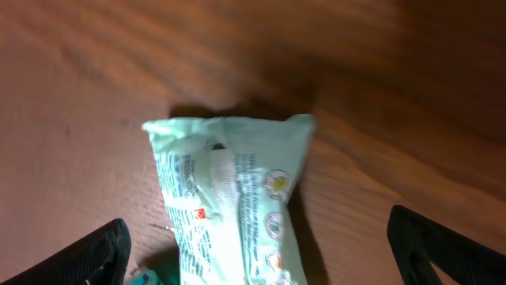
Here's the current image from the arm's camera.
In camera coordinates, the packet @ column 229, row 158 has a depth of 11.9 cm.
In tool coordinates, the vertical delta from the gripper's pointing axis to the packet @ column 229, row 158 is 1.4 cm up.
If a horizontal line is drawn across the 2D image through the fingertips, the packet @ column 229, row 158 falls above it.
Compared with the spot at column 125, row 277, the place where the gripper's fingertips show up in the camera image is higher.
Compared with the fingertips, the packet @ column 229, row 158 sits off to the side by 1.0 cm left.
